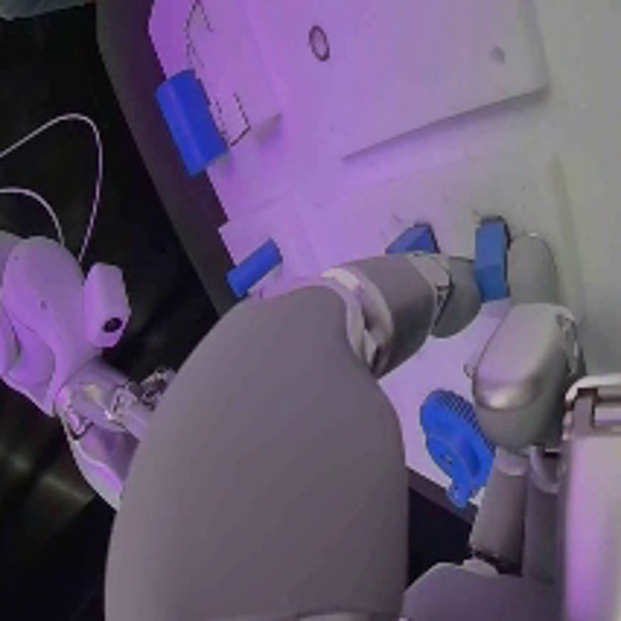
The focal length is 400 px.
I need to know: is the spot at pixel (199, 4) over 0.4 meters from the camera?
No
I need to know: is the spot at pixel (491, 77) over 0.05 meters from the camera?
Yes
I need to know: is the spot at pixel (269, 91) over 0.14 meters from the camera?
Yes
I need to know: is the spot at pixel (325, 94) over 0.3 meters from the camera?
No
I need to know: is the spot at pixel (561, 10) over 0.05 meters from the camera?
Yes
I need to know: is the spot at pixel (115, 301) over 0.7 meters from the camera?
No
